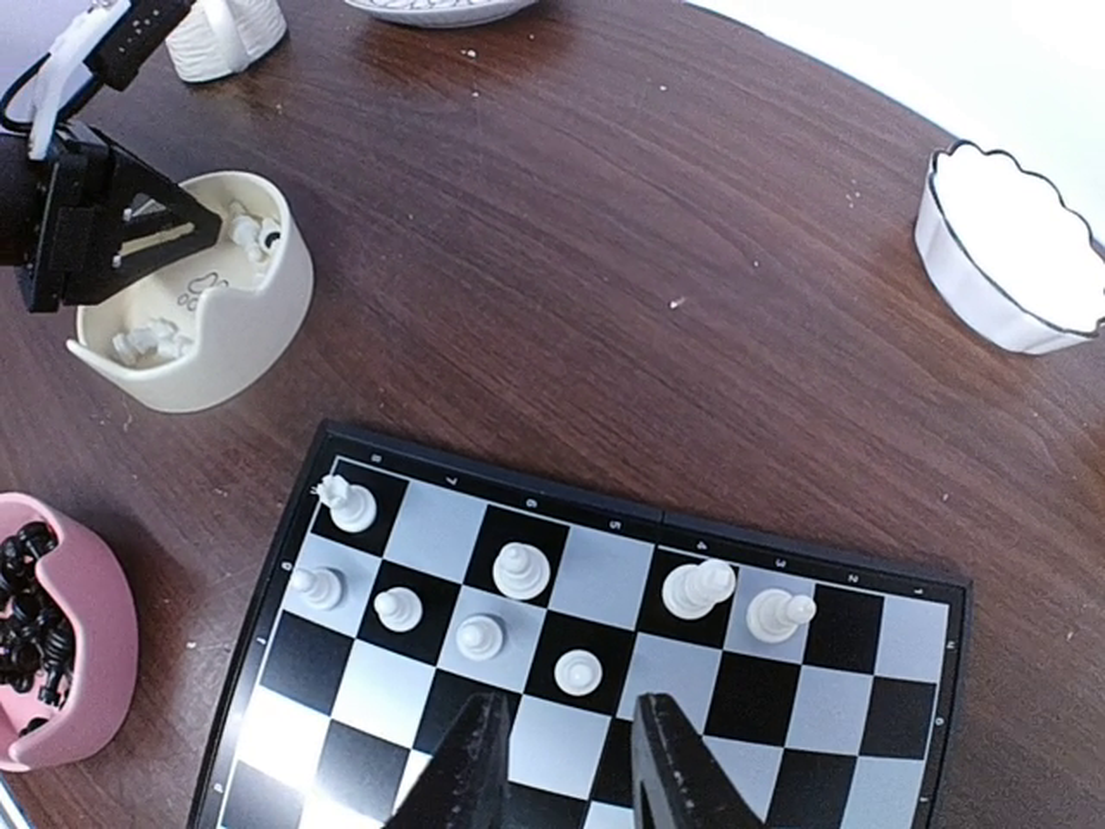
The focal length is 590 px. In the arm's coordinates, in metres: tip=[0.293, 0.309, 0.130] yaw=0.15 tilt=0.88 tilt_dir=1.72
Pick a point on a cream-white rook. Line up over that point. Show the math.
Cream-white rook: pixel (777, 612)
Spot straight below the gripper: (571, 703)
Error right in the picture: about 0.072 m
Error up in the picture: about 0.028 m
Picture right, in the arm's axes = (cos(yaw), sin(yaw)) = (cos(0.15), sin(0.15)) = (0.989, 0.149)
Picture up, in the arm's axes = (-sin(yaw), cos(yaw)) = (-0.149, 0.989)
Move = error right * picture right + error up * picture up = 0.072 * (0.989, 0.149) + 0.028 * (-0.149, 0.989) = (0.067, 0.038) m
New position = tip + move = (0.293, 0.309) + (0.067, 0.038) = (0.360, 0.347) m
Length of the move = sqrt(0.067^2 + 0.038^2) = 0.077 m
Lined up to begin with (within 0.02 m)? 0.077 >= 0.02, so no
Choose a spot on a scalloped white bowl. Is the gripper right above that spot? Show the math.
Scalloped white bowl: pixel (1010, 258)
Spot straight below the gripper: (571, 703)
Error right in the picture: about 0.281 m
Error up in the picture: about 0.217 m
Picture right, in the arm's axes = (cos(yaw), sin(yaw)) = (cos(0.15), sin(0.15)) = (0.989, 0.149)
Picture up, in the arm's axes = (-sin(yaw), cos(yaw)) = (-0.149, 0.989)
Move = error right * picture right + error up * picture up = 0.281 * (0.989, 0.149) + 0.217 * (-0.149, 0.989) = (0.246, 0.256) m
New position = tip + move = (0.293, 0.309) + (0.246, 0.256) = (0.539, 0.565) m
Length of the move = sqrt(0.246^2 + 0.256^2) = 0.355 m
Lined up (within 0.02 m)? 0.355 >= 0.02, so no
